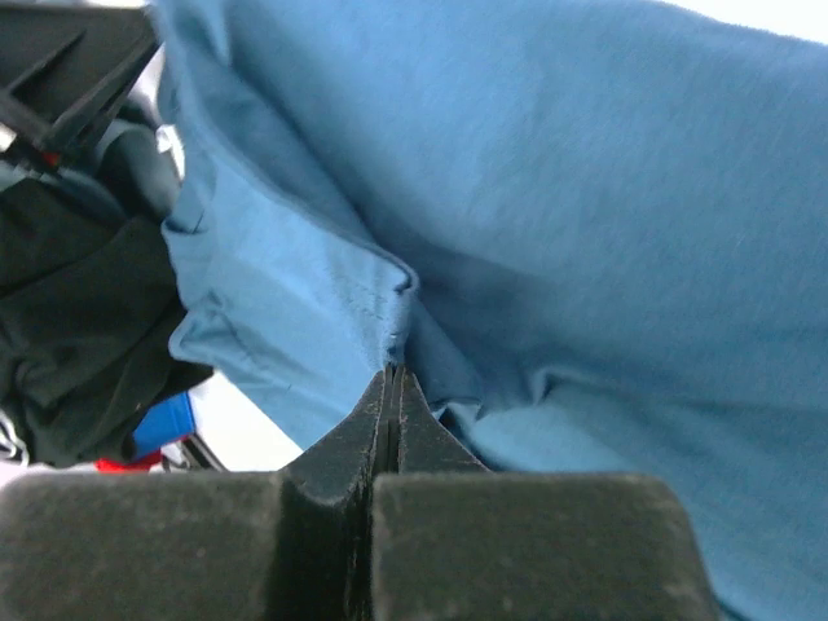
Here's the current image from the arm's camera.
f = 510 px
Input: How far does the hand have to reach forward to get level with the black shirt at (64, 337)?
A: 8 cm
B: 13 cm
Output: B
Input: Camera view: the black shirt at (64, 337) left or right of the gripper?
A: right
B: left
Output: B
